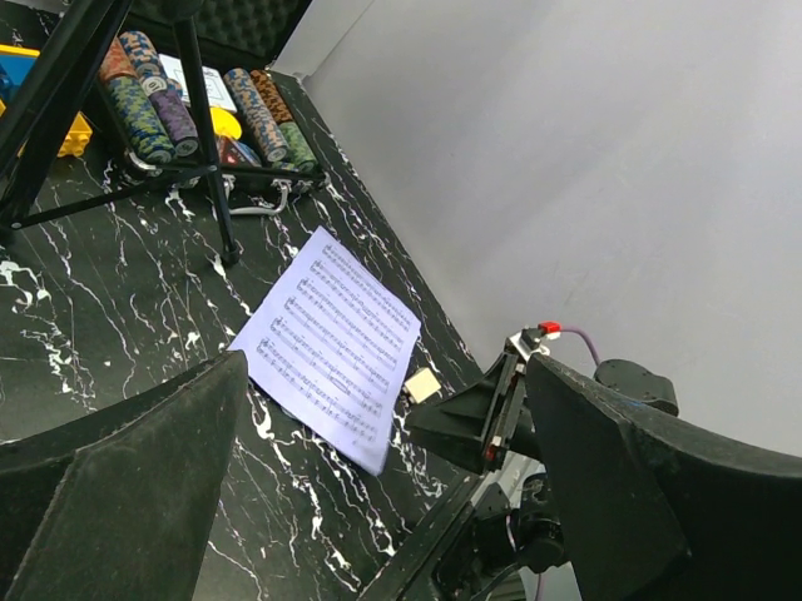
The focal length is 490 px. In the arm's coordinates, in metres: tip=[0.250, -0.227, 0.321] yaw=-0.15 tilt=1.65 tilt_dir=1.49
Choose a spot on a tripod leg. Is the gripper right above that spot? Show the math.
Tripod leg: at (184, 31)
Spot straight below the gripper: (49, 585)
Error right in the image ≈ -0.112 m, ignoring height (the point only appears right of the landing spot because of the viewpoint)
Error up in the image ≈ 0.239 m
Image right, in the arm's axes = (cos(yaw), sin(yaw)) = (cos(-0.15), sin(-0.15)) = (0.989, -0.149)
Image up, in the arm's axes = (-sin(yaw), cos(yaw)) = (0.149, 0.989)
Move = error right × image right + error up × image up = -0.112 × (0.989, -0.149) + 0.239 × (0.149, 0.989) = (-0.075, 0.253) m
New position = tip + move = (0.250, -0.227) + (-0.075, 0.253) = (0.175, 0.026) m
Distance to move = √((-0.075)² + 0.253²) = 0.264 m
Lined up (within 0.02 m)? 0.264 ≥ 0.02, so no
